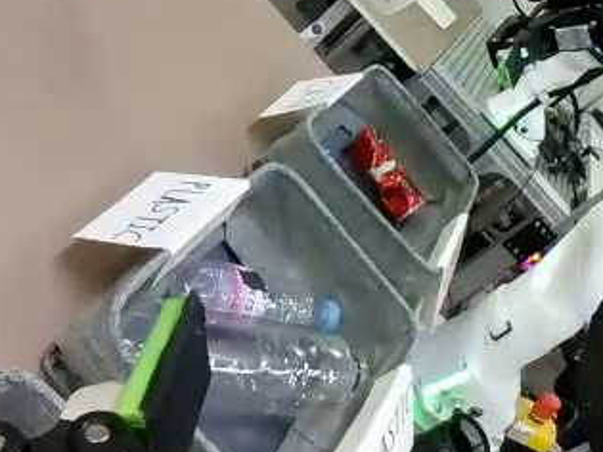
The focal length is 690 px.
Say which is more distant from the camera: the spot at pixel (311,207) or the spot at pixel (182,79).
spot at pixel (182,79)
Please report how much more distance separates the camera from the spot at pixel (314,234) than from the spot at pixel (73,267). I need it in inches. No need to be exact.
5
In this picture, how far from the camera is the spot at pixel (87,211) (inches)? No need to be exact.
24
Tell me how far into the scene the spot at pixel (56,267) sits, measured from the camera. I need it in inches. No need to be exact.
22
